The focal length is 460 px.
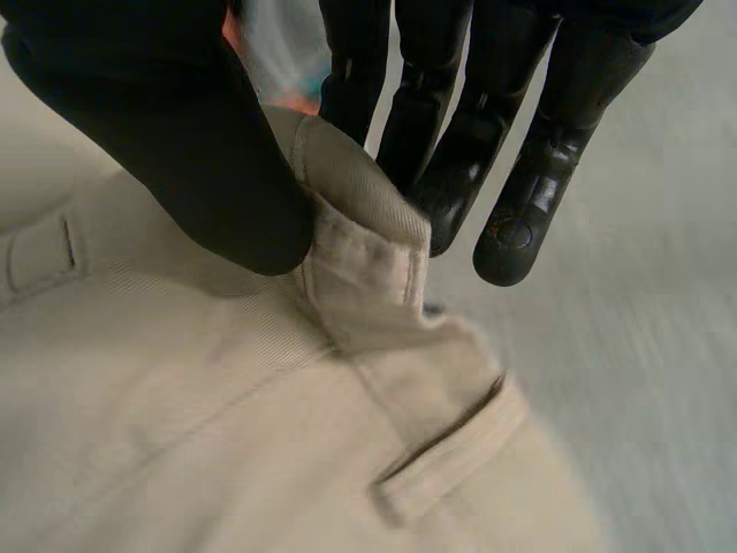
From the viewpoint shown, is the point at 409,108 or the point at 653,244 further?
the point at 653,244

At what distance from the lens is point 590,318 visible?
571 millimetres

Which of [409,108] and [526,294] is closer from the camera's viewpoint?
[409,108]

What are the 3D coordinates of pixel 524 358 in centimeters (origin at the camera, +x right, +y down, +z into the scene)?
(20.7, 11.2, 58.7)

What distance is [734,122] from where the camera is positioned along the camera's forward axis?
22.75 inches

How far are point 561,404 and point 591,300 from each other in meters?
0.14

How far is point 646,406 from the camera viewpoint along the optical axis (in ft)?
1.69

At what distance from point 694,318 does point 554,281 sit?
0.525 feet

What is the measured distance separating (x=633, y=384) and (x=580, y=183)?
0.28 m

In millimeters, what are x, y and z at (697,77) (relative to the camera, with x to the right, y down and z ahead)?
(456, -267, 615)

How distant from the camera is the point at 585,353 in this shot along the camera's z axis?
0.56 m

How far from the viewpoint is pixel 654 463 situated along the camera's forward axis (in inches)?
19.48

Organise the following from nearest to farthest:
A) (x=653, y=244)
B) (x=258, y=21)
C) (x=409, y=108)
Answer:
(x=409, y=108), (x=258, y=21), (x=653, y=244)

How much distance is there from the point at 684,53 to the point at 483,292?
0.44 metres

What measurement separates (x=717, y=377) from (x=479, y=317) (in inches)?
10.73

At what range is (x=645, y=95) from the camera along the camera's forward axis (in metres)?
0.64

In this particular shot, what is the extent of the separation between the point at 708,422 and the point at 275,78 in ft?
1.90

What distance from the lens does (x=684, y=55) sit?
633 mm

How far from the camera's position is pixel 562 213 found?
631 millimetres

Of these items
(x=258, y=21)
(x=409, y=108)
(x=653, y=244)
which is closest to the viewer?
(x=409, y=108)

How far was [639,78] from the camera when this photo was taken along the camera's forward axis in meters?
0.65

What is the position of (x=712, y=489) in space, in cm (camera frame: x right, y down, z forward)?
(36.2, 22.5, 46.8)

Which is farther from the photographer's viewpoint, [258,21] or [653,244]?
[653,244]
